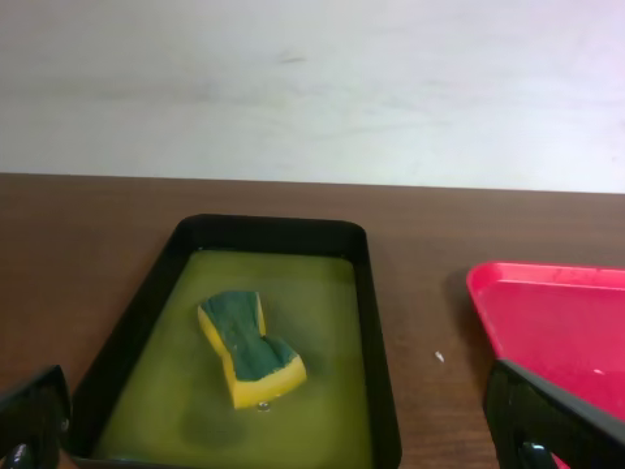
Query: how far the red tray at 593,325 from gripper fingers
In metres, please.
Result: 0.382m
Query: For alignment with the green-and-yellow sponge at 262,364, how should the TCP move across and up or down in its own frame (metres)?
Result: left by 0.011m, then down by 0.131m
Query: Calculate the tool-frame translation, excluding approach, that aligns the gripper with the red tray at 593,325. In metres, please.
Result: right by 0.270m, then down by 0.155m
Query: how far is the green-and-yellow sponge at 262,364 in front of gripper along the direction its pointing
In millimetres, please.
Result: 147mm
